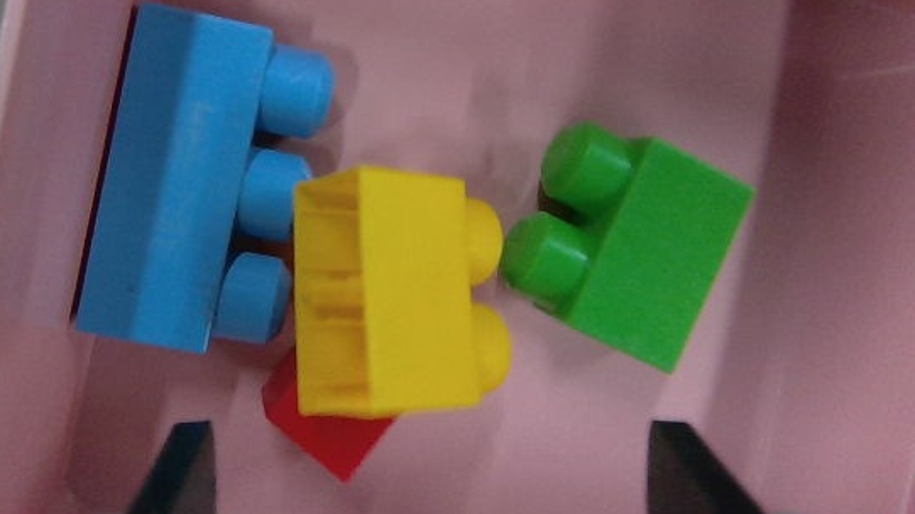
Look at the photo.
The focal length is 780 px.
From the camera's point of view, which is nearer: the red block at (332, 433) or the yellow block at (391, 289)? the yellow block
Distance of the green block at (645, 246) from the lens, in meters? 0.24 m
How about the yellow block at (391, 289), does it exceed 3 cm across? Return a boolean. true
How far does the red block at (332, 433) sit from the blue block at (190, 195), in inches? 3 in
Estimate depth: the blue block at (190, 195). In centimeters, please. 22 cm
